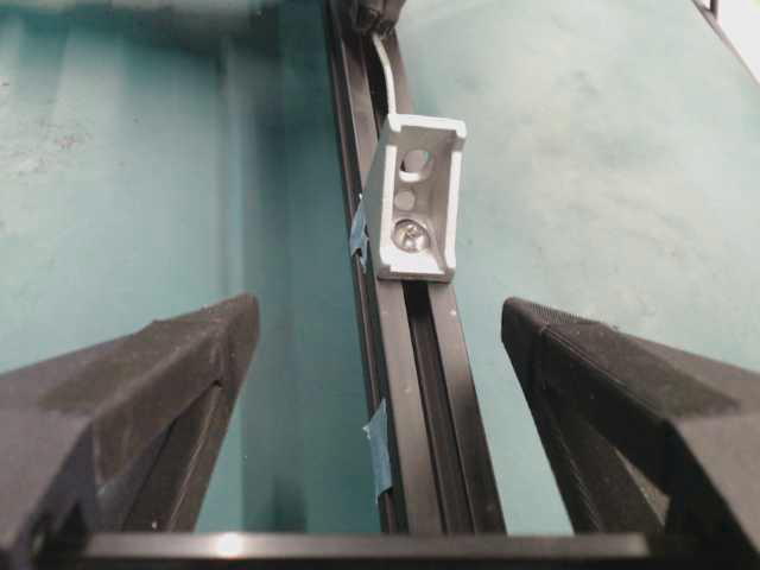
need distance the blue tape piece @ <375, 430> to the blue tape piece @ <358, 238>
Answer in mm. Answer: 54 mm
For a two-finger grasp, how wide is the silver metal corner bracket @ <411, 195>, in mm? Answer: 23 mm
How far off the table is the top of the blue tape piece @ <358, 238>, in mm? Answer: 34 mm
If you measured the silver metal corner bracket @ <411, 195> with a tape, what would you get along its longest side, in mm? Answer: 38 mm
